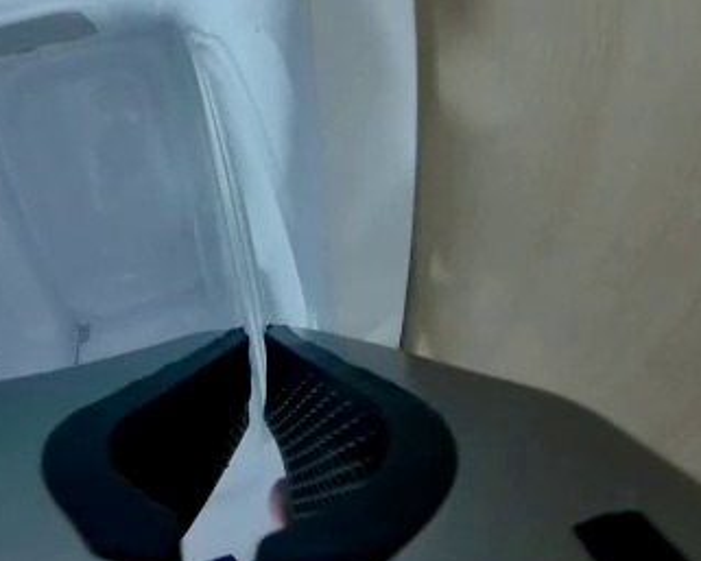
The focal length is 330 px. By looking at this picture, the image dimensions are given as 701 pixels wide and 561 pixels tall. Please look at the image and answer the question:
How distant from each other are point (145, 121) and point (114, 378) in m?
0.262

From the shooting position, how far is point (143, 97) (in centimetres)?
21.5

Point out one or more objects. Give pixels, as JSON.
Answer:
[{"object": "glass plate", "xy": [232, 184]}]

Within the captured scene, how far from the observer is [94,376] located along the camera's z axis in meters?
0.065

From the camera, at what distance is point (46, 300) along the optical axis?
24.3 cm

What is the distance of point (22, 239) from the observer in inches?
8.19

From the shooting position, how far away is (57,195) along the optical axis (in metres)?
0.218

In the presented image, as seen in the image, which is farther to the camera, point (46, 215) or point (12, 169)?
point (46, 215)

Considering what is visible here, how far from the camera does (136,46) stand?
0.601 ft

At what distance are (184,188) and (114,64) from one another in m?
0.137

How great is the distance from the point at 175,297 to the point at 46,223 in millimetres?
159

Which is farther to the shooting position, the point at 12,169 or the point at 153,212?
the point at 153,212

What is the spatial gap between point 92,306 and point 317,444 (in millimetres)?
324

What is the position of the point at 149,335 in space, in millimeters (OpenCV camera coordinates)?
(-205, 70, 318)

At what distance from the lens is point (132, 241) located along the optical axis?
285mm

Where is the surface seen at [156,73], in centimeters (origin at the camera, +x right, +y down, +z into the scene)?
(-16.3, -17.2, 20.8)

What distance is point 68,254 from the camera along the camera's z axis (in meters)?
0.252
